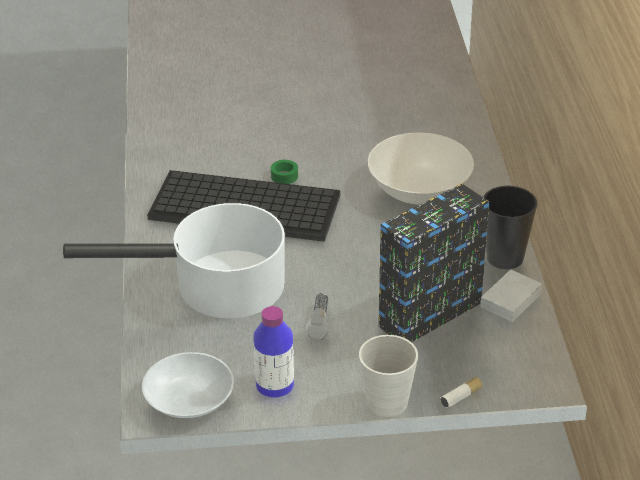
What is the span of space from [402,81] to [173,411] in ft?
3.132

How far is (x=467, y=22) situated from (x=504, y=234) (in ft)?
6.730

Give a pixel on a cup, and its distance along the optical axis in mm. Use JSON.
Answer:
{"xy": [509, 225], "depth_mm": 2263}

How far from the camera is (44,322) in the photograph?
10.543 ft

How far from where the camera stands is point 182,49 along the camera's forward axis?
287.6 centimetres

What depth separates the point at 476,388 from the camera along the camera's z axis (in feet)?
6.895

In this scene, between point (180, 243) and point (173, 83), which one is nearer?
point (180, 243)

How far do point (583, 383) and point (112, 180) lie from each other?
1.394 meters

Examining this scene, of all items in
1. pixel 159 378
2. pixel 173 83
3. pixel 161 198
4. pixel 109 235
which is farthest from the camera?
pixel 109 235

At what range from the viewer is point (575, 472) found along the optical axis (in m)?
2.851

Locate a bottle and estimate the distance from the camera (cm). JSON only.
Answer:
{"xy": [273, 354], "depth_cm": 205.6}

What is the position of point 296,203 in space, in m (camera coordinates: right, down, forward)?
(-0.039, -0.061, 2.451)

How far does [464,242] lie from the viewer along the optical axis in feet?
7.073

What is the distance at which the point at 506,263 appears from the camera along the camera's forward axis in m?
2.322

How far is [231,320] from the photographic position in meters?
2.240

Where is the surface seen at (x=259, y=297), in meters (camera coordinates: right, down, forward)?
(-0.092, 0.088, 2.235)

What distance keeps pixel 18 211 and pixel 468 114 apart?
1320 millimetres

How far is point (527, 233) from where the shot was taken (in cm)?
229.2

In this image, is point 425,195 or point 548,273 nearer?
point 425,195
